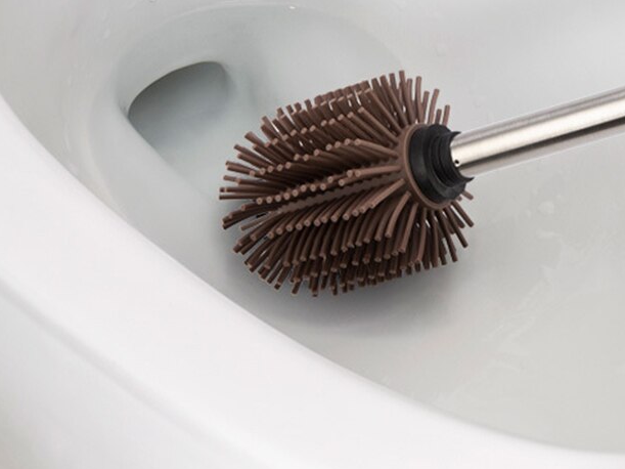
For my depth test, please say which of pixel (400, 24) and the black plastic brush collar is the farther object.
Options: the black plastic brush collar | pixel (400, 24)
pixel (400, 24)
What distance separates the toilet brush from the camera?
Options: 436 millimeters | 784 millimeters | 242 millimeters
784 millimeters
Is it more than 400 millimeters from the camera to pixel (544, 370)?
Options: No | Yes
Yes
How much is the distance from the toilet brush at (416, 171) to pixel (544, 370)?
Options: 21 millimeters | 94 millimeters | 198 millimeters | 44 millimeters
94 millimeters
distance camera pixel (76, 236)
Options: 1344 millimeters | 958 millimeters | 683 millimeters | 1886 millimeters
683 millimeters
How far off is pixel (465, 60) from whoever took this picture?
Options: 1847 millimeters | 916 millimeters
916 millimeters
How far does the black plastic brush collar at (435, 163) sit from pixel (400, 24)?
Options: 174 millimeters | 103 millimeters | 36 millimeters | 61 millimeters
174 millimeters
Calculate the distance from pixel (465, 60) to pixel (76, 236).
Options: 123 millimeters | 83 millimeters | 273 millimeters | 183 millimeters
273 millimeters
